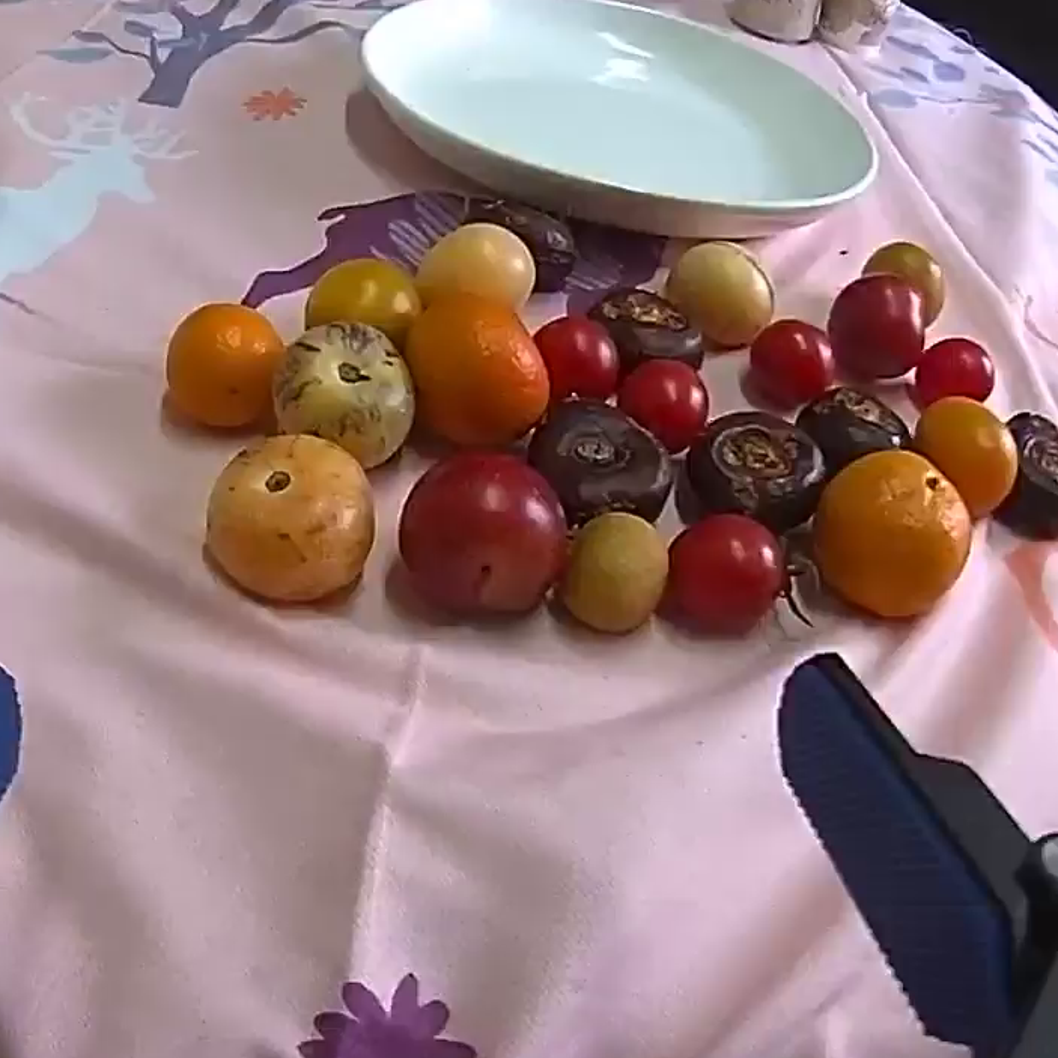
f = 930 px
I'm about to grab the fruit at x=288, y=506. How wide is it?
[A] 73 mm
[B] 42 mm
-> [B]
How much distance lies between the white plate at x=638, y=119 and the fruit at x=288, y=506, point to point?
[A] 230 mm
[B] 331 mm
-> [B]
